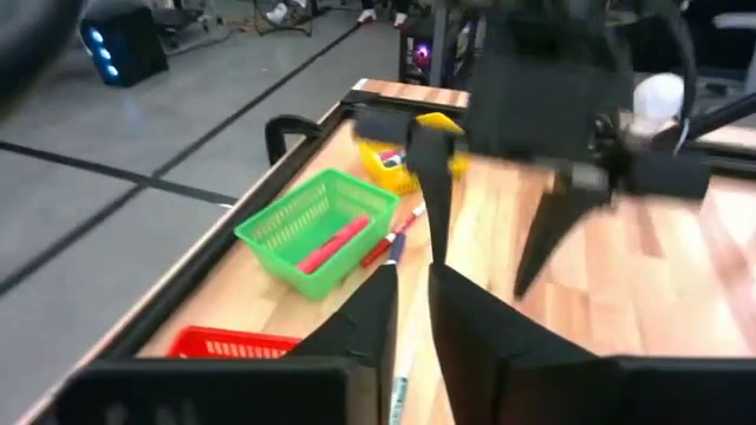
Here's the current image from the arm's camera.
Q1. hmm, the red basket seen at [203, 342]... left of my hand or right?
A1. Left.

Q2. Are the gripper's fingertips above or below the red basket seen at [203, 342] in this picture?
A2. Above.

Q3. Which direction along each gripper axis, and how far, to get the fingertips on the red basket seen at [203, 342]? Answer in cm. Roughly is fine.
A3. 16 cm to the left, 15 cm down, 16 cm forward.

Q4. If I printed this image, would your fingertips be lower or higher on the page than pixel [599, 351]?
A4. Higher.

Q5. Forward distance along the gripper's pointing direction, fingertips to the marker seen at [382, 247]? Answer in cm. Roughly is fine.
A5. 31 cm.

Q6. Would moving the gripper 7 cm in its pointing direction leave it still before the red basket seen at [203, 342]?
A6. Yes.

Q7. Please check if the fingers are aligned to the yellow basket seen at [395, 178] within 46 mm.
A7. No.

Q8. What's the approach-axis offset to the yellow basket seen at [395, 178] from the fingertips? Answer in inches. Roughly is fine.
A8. 16 in.

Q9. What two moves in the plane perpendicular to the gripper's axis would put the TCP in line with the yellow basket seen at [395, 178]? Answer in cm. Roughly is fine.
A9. 1 cm to the right, 7 cm down.

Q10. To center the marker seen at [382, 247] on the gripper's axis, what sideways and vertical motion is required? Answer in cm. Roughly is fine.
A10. 1 cm to the left, 13 cm down.

